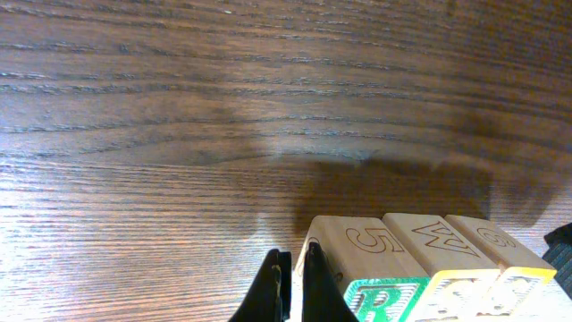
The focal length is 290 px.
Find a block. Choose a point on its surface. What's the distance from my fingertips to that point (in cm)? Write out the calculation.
Where the fingertips would meet: pixel (283, 264), depth ≈ 9.5 cm
Block: pixel (382, 280), depth ≈ 8.5 cm
Forward = object depth - fingertip depth = 8.5 - 9.5 = -1.0 cm
Right of the fingertips ≈ 2.9 cm
Down from the fingertips ≈ 0.1 cm
Straight-line distance = sqrt(forward^2 + right^2 + down^2) = sqrt((-1.0)^2 + 2.9^2 + 0.1^2) = 3.1 cm
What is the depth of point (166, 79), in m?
0.075
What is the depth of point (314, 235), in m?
0.104
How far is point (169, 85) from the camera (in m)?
0.075
